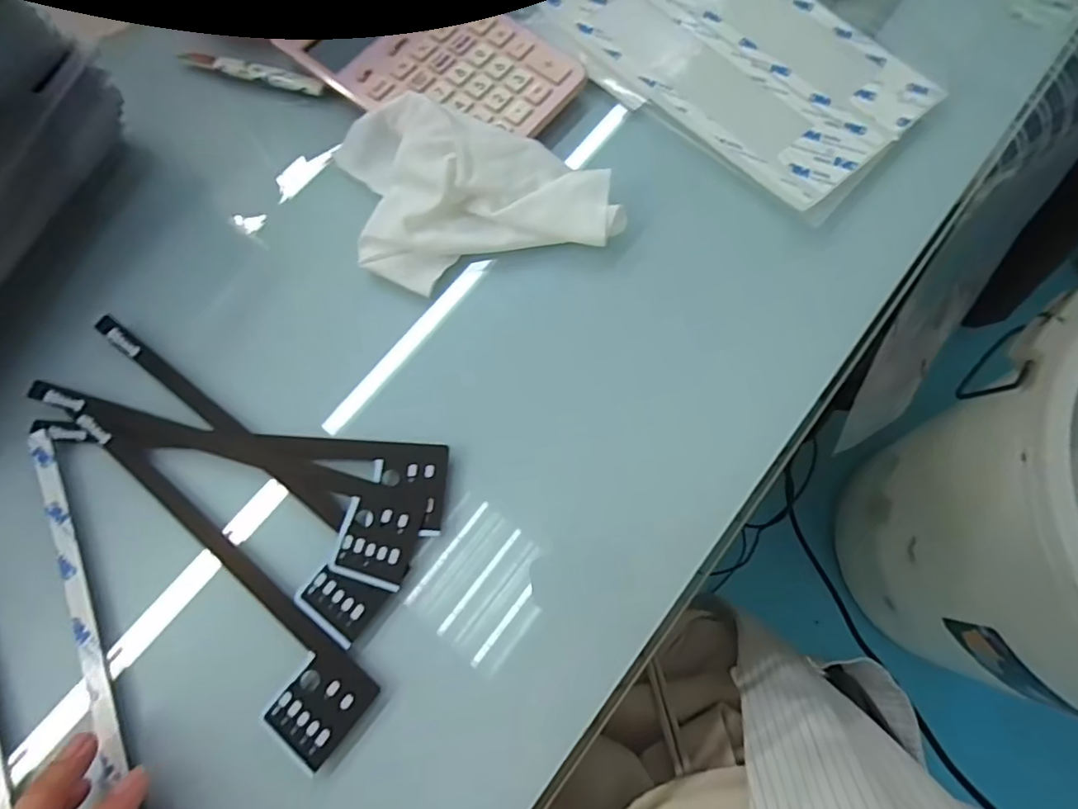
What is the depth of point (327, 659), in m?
0.267
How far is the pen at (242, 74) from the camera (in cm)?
35.8
